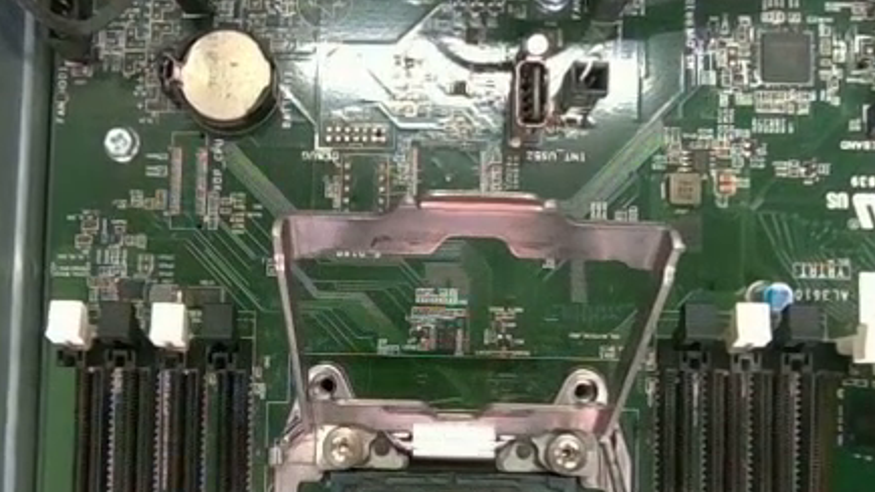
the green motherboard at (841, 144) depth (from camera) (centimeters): 17.4
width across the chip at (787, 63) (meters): 0.012
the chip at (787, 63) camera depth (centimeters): 17.5
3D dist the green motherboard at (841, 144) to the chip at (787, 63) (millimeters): 21
